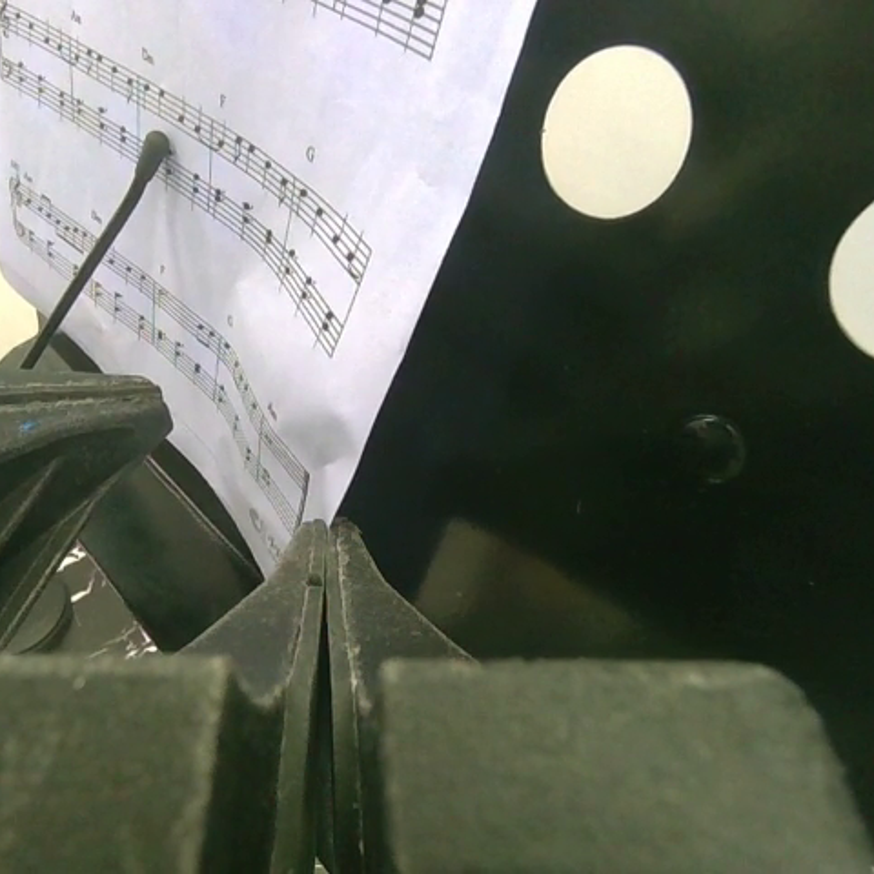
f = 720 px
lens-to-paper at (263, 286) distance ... 16.1 cm
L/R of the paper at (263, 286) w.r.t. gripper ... left
